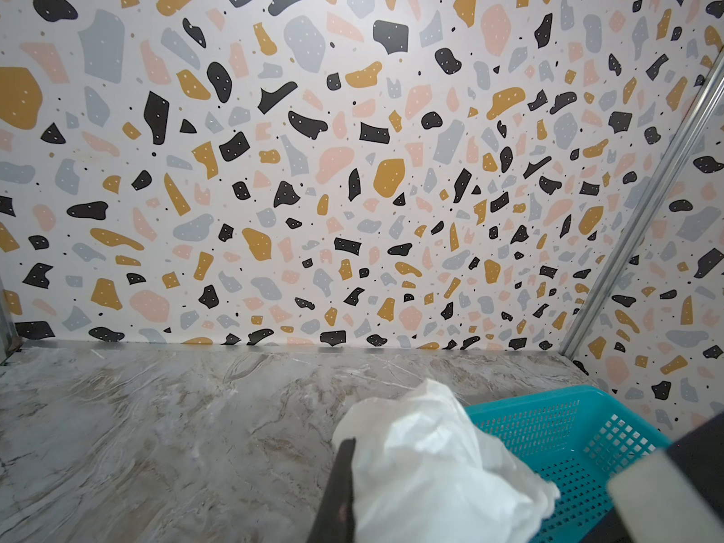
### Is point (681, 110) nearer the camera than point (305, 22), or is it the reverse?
point (305, 22)

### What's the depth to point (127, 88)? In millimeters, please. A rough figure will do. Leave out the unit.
406

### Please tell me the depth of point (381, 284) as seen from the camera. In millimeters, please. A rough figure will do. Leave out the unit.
632

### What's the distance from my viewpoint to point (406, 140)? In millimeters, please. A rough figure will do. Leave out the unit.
530

